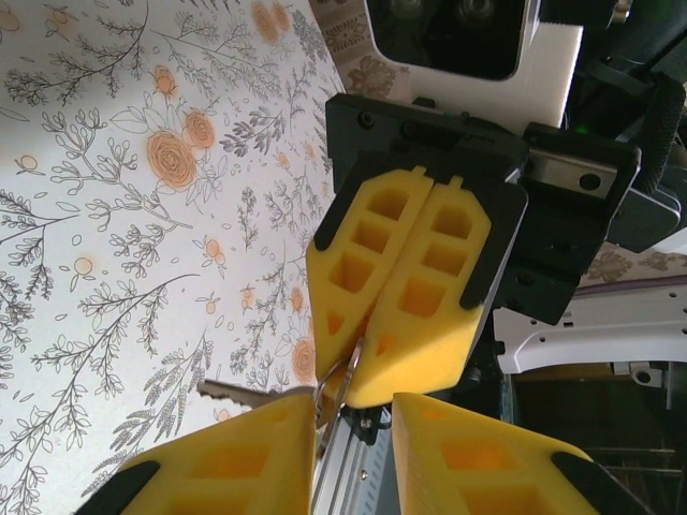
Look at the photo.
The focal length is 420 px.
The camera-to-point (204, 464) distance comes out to 7 cm.
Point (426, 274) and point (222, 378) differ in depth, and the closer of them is point (426, 274).
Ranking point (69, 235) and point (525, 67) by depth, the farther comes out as point (69, 235).
